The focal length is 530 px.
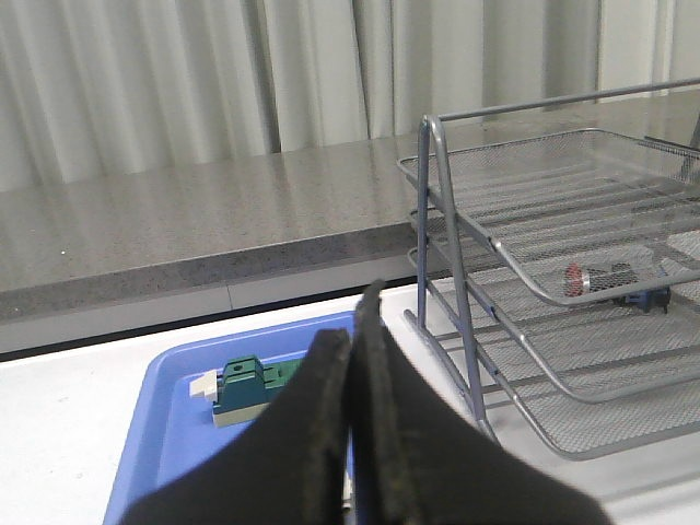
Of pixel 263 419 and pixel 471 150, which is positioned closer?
pixel 263 419

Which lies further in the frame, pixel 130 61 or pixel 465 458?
pixel 130 61

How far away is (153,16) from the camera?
44.33 inches

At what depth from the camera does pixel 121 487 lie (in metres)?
0.426

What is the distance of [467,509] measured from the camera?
0.060m

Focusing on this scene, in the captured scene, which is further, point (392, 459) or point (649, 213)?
point (649, 213)

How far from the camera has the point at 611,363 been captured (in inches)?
19.97

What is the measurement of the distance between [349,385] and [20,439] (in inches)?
22.46

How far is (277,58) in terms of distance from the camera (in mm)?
1171

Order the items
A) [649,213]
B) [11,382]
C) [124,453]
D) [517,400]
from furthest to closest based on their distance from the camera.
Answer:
[11,382]
[649,213]
[124,453]
[517,400]

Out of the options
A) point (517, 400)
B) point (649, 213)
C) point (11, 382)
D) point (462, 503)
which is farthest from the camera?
point (11, 382)

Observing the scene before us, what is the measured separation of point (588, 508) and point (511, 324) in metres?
0.336

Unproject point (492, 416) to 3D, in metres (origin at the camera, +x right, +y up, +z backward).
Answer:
(0.129, -0.162, -0.491)

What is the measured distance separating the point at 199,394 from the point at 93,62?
0.894 meters

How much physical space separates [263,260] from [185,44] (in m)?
0.646

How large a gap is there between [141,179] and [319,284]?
60.6 cm

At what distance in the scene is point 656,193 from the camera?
1.814 feet

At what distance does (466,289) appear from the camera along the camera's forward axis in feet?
1.469

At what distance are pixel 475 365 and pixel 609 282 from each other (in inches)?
4.98

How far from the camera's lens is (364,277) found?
0.743 m

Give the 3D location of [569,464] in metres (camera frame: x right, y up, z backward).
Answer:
(0.174, -0.180, -0.430)

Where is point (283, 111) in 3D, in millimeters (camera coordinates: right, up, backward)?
(-151, 288, -1217)

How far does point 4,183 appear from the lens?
116.0 cm
